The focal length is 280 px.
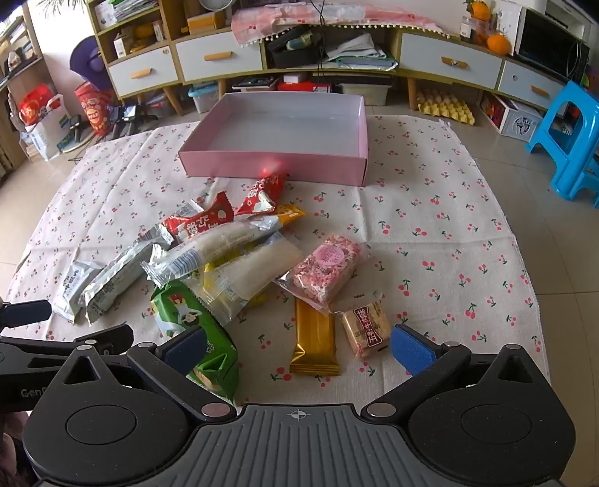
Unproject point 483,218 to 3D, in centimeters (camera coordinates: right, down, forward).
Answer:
(23.0, -3.5, 29.9)

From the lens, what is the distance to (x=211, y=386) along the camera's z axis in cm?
17.7

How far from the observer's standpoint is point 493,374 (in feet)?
0.197

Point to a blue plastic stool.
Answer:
(571, 142)

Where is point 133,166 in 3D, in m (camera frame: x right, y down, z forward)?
(-0.290, -0.140, 0.423)

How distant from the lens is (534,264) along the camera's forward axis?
0.636 metres

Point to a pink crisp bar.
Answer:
(327, 269)

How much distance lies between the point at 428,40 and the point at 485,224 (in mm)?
962

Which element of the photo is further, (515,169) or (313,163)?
(515,169)

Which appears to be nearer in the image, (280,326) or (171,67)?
(280,326)

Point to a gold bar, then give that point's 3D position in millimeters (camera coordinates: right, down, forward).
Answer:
(314,339), at (13, 79, 225)

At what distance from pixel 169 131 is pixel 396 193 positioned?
1.412ft

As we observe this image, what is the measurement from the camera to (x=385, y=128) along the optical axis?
0.439m

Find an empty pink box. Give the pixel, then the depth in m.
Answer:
(276, 165), 0.345 m

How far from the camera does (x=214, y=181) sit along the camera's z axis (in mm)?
372

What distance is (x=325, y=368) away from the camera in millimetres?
215

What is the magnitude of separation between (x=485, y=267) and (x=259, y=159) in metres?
0.296

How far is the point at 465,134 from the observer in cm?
100.5

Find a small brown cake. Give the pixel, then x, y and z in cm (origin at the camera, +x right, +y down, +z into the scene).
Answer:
(365, 328), at (5.4, 6.9, 22.0)

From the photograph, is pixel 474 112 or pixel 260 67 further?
pixel 474 112

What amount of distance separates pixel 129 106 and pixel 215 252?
4.366 ft

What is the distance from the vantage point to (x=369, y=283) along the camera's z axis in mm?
268
